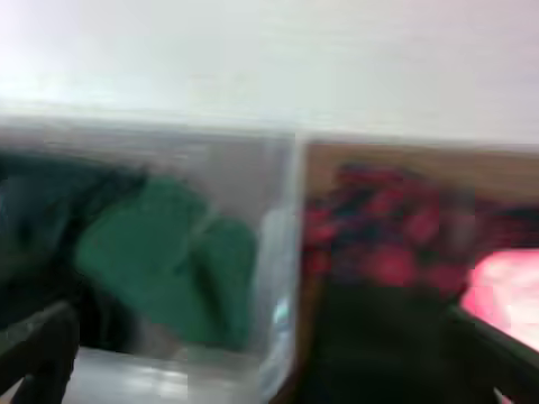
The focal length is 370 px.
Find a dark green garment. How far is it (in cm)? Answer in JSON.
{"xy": [165, 253], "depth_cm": 31.4}
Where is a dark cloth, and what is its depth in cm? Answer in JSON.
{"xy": [10, 202], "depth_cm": 33.7}
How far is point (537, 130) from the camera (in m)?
0.62
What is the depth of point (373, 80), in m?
0.58
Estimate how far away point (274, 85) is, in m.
0.60
